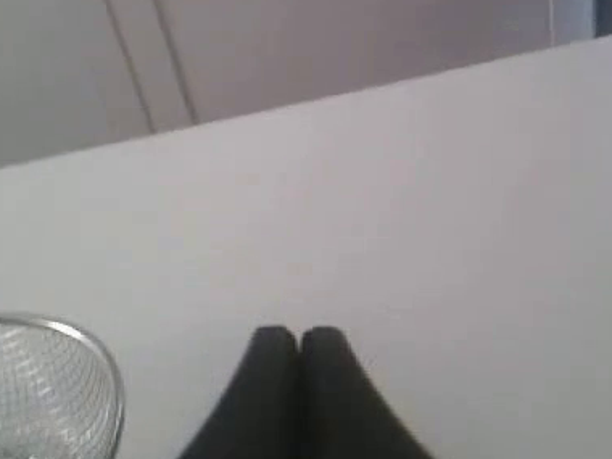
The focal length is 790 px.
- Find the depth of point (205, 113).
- 110.8 cm
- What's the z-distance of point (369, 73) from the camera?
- 108.4 cm
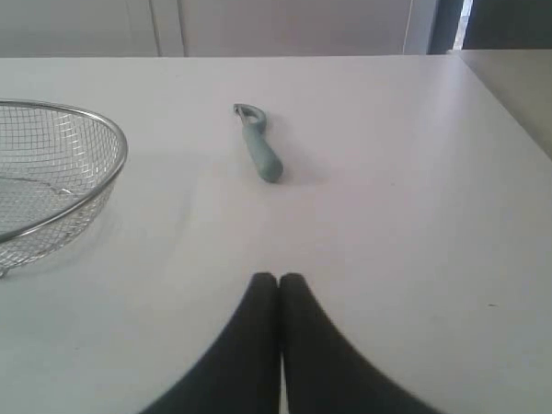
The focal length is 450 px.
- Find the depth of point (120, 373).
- 27.5 cm
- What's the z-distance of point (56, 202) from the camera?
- 40.5 cm
